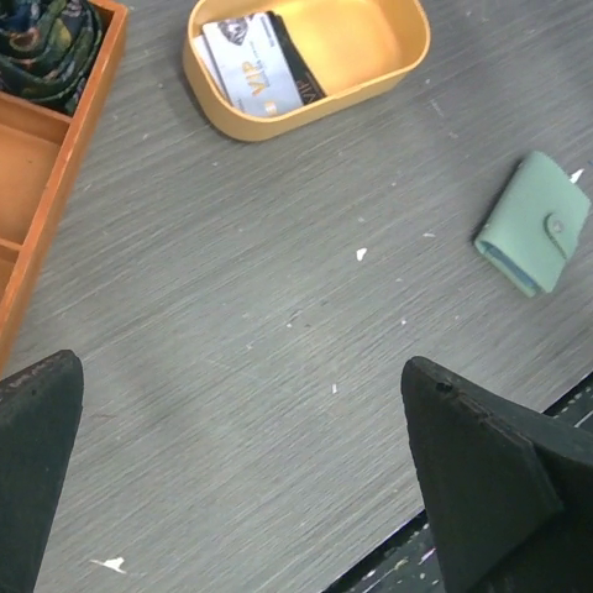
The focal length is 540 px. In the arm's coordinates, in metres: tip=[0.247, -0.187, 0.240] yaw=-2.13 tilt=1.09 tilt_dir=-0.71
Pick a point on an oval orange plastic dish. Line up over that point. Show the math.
Oval orange plastic dish: pixel (360, 37)
Going straight down, the gripper lands at: (158, 387)
Offset right in the picture ≈ 0.155 m
Offset up in the picture ≈ 0.284 m
Picture right, in the arm's axes = (cos(yaw), sin(yaw)) = (cos(-2.13), sin(-2.13)) = (-0.531, -0.848)
Picture up, in the arm's axes = (-sin(yaw), cos(yaw)) = (0.848, -0.531)
Move = offset right × picture right + offset up × picture up = 0.155 × (-0.531, -0.848) + 0.284 × (0.848, -0.531) = (0.159, -0.282) m
Target = tip + move = (0.247, -0.187) + (0.159, -0.282) = (0.406, -0.469) m
Distance to move = √(0.159² + (-0.282)²) = 0.324 m
Lined up to begin with (within 0.02 m)? 0.324 ≥ 0.02, so no
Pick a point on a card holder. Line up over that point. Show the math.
Card holder: pixel (528, 237)
Going straight down, the gripper lands at: (158, 387)
Offset right in the picture ≈ 0.298 m
Offset up in the picture ≈ 0.123 m
Picture right, in the arm's axes = (cos(yaw), sin(yaw)) = (cos(-2.13), sin(-2.13)) = (-0.531, -0.848)
Picture up, in the arm's axes = (-sin(yaw), cos(yaw)) = (0.848, -0.531)
Move = offset right × picture right + offset up × picture up = 0.298 × (-0.531, -0.848) + 0.123 × (0.848, -0.531) = (-0.054, -0.318) m
Target = tip + move = (0.247, -0.187) + (-0.054, -0.318) = (0.193, -0.505) m
Distance to move = √((-0.054)² + (-0.318)²) = 0.323 m
Lined up to begin with (within 0.02 m)? 0.323 ≥ 0.02, so no
